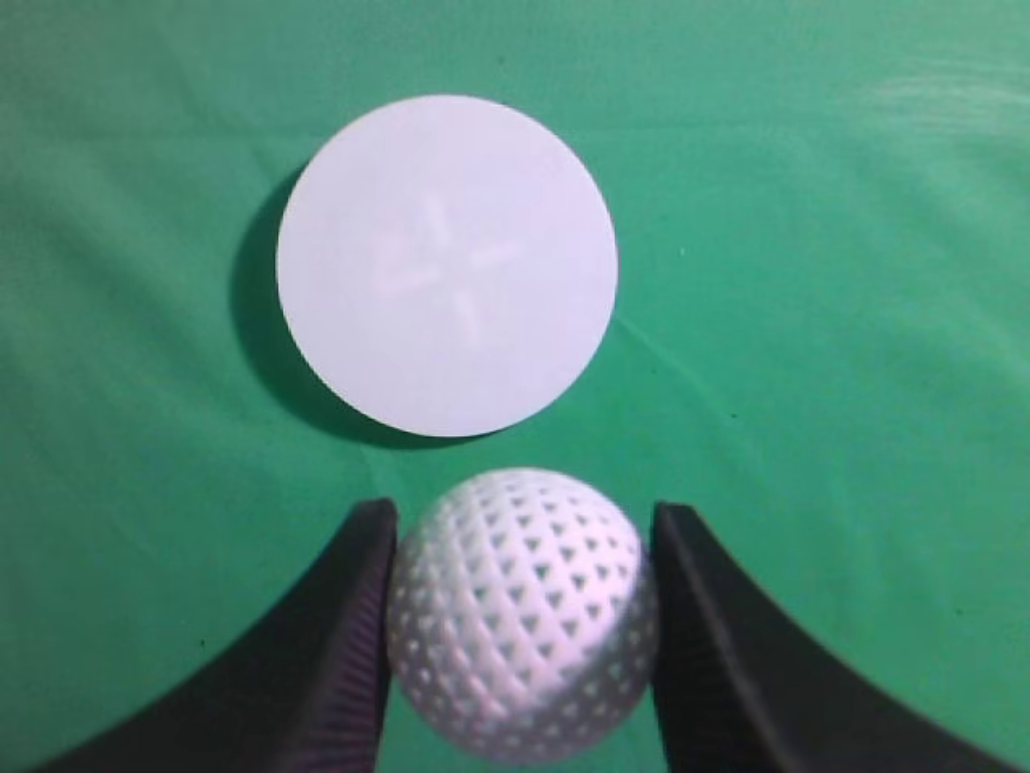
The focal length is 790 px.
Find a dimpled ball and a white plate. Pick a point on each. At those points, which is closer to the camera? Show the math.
Dimpled ball: pixel (523, 603), depth ~ 9.6 cm
White plate: pixel (448, 258), depth ~ 27.6 cm
Depths: 9.6 < 27.6
Closer: dimpled ball
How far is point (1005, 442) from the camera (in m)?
0.276
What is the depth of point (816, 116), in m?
0.277
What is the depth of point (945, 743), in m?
0.065
